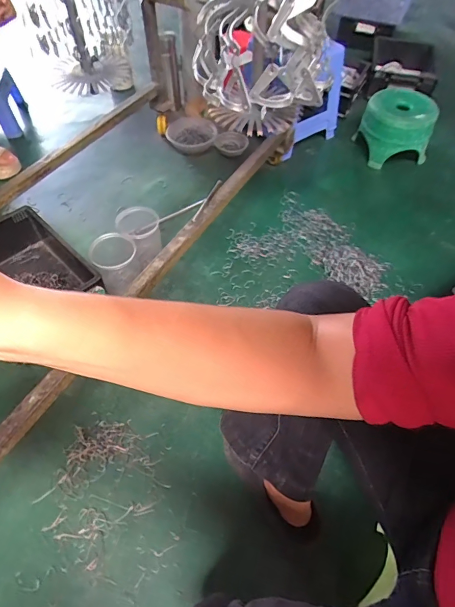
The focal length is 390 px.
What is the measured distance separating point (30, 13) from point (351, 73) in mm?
1198

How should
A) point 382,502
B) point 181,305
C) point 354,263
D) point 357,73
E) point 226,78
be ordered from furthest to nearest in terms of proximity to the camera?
point 357,73 > point 354,263 > point 226,78 > point 382,502 > point 181,305

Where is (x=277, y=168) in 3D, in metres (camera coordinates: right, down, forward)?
(0.165, -0.448, 1.285)

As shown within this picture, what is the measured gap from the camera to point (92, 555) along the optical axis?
0.65 meters

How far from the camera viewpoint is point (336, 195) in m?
1.23

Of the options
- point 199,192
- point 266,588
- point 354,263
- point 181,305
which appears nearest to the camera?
point 181,305

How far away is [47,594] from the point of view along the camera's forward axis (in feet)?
2.03

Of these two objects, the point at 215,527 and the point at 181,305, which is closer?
the point at 181,305

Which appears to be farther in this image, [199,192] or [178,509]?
[199,192]

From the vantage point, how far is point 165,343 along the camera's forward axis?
0.22 metres

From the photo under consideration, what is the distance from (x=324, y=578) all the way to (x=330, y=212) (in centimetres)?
91.0

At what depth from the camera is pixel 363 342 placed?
25.2 cm

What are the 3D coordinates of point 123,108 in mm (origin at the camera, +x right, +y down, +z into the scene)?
(-347, -650, 1288)

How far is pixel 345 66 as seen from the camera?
1.48 meters

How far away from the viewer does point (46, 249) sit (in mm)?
1046

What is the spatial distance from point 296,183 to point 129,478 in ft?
3.28

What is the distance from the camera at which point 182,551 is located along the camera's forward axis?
0.66m

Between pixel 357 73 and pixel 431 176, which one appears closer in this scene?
pixel 431 176

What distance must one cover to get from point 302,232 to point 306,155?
1.336ft

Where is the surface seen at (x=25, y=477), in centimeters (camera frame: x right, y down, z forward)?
(-37.2, 32.1, 71.4)

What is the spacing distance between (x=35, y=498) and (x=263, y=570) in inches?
16.42

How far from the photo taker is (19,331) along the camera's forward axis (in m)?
0.18

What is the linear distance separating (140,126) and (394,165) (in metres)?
0.91
